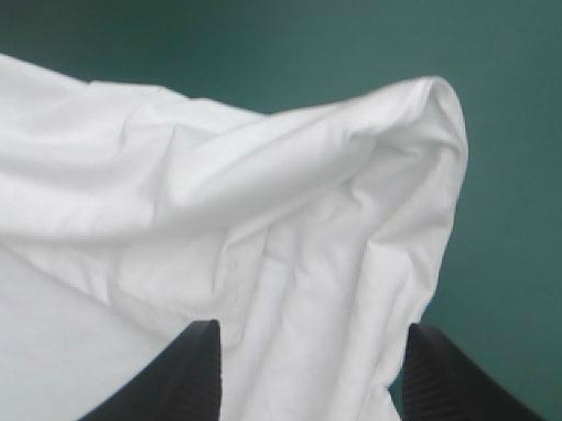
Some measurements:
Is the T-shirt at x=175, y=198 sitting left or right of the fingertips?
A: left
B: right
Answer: A
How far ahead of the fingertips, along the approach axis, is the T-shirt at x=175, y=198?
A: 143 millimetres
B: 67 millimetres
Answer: A
